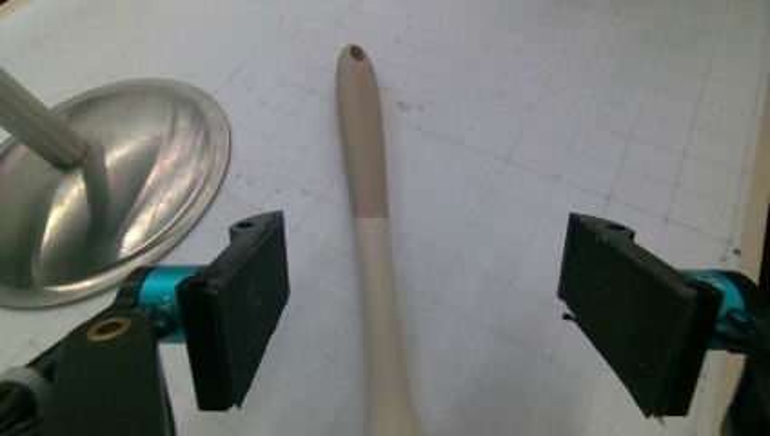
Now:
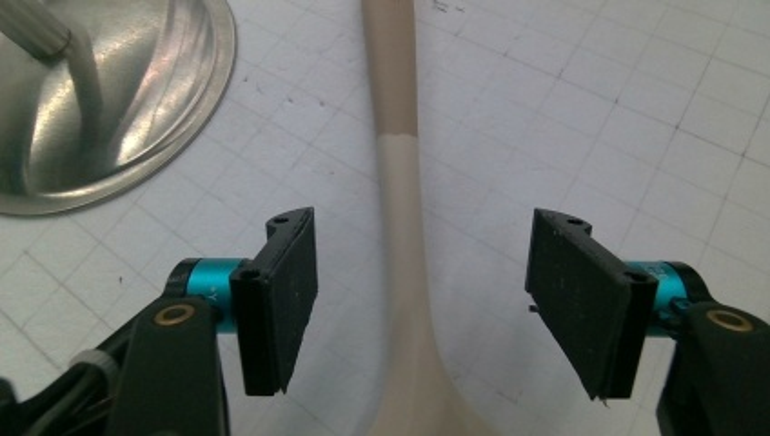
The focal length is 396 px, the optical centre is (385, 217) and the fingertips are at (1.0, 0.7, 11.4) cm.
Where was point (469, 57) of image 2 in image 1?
[430, 147]
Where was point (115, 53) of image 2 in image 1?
[124, 159]
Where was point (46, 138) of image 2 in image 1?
[56, 236]
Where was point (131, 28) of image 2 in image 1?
[140, 137]
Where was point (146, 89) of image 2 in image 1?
[149, 188]
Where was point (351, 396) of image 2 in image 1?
out of view
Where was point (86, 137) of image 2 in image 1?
[94, 233]
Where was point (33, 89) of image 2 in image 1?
[50, 194]
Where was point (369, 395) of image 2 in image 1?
out of view
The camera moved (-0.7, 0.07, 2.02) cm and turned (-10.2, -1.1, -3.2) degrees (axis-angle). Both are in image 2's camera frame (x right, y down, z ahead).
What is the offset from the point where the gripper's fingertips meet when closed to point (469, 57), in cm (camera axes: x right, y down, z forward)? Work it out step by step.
In image 1: (430, 147)
Lens distortion: small
With the camera's turn undone = (430, 147) rotated by (10.2, 1.1, 3.2) degrees = (446, 74)
Parallax in x = 446 - 469 = -23 px
Pixels from centre = 446 - 385 = 61 px
Depth = (focal length × move right - pixels from centre × move ahead) / parallax = (396 × (-0.7) - 61 × 2.02) / (-23) = (-277.2 - 123.22) / (-23) = -400.42 / (-23) = 17.4 cm
Right of the camera = (x - centre x) × depth / focal length = (469 - 385) × 17.4 / 396 = 3.7 cm
Down from the camera = (y - centre y) × depth / focal length = (57 - 217) × 17.4 / 396 = -7.0 cm
Offset = (right, down, depth) - fingertips = (3.7, -7.0, 17.4) - (1.0, 0.7, 11.4) = (2.7, -7.7, 6.0) cm
Between the fingers? no
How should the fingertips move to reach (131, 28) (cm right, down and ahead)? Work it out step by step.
In image 1: (140, 137)
Lens distortion: small, but the shift is too small to rely on once the turn is undone
Depth by eye ≈ 18.4 cm
Right of the camera ≈ -11.9 cm
Down from the camera ≈ -8.9 cm
Offset = (right, down, depth) - fingertips = (-11.9, -8.9, 18.4) - (1.0, 0.7, 11.4) = (-12.9, -9.6, 7.0) cm
Between the fingers? no
